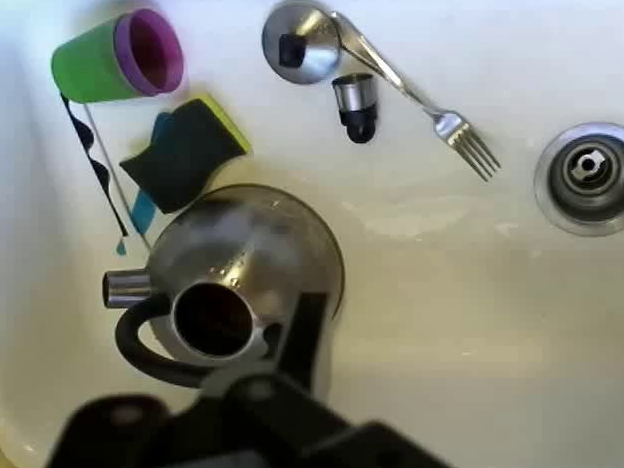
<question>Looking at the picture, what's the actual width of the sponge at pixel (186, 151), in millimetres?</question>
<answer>Somewhere near 76 mm.</answer>
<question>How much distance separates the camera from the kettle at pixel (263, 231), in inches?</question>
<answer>Roughly 27.1 in from the viewpoint.</answer>
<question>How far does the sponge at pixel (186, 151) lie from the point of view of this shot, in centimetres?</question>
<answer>The sponge at pixel (186, 151) sits about 72.3 cm away.</answer>
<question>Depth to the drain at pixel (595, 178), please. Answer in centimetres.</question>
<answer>Roughly 69.5 cm from the viewpoint.</answer>
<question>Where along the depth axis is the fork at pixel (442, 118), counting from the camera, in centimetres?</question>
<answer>It's 68.8 cm away.</answer>
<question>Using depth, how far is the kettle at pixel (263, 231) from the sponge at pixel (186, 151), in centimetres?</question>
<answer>Roughly 11.9 cm.</answer>
